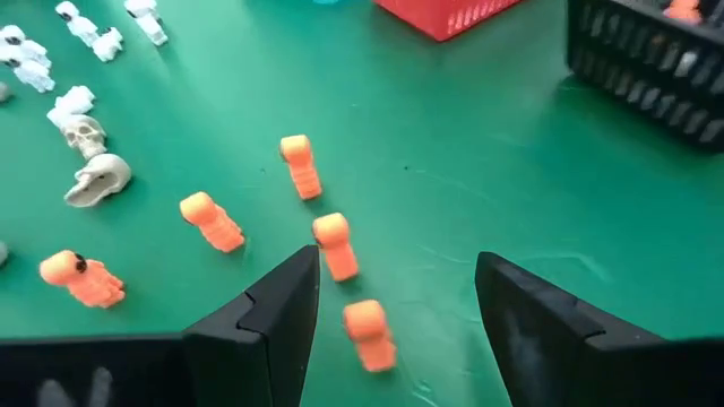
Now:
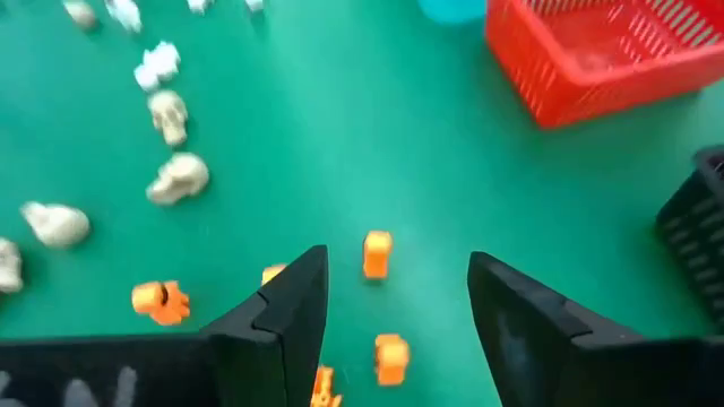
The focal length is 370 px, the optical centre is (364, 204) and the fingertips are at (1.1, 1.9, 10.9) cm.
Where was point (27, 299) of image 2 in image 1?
out of view
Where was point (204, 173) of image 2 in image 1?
[124, 167]
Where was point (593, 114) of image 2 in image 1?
[480, 15]
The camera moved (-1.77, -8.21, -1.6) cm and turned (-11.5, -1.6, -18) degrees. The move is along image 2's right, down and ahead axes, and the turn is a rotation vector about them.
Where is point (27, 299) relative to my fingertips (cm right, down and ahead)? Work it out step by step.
In image 1: out of view, so can't triangulate
Depth ≈ 19.0 cm
Right of the camera ≈ -17.6 cm
Down from the camera ≈ 4.9 cm
From the fingertips = (right, down, depth) − fingertips = (-17.6, 4.9, 19.0) − (1.1, 1.9, 10.9) = (-18.7, 3.0, 8.1) cm
Would closing now pinch that exact spot? no
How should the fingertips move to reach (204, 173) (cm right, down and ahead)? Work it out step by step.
In image 1: (124, 167)
Lens distortion: small
With the camera's turn undone = (124, 167) rotated by (11.5, 1.6, 18) degrees = (160, 16)
Shift in y = 16 − 173 = -157 px
Pixels from centre = 16 − 204 = -188 px
Depth = (focal length × move down − pixels from centre × move ahead) / shift = (370 × (-8.21) − (-188) × (-1.6)) / (-157) = (-3037.7 − 300.8) / (-157) = -3338.5 / (-157) = 21.3 cm
Right of the camera = (x − centre x) × depth / focal length = (204 − 364) × 21.3 / 370 = -9.2 cm
Down from the camera = (y − centre y) × depth / focal length = (173 − 204) × 21.3 / 370 = -1.8 cm
From the fingertips = (right, down, depth) − fingertips = (-9.2, -1.8, 21.3) − (1.1, 1.9, 10.9) = (-10.3, -3.7, 10.4) cm
Would closing now pinch that exact spot? no
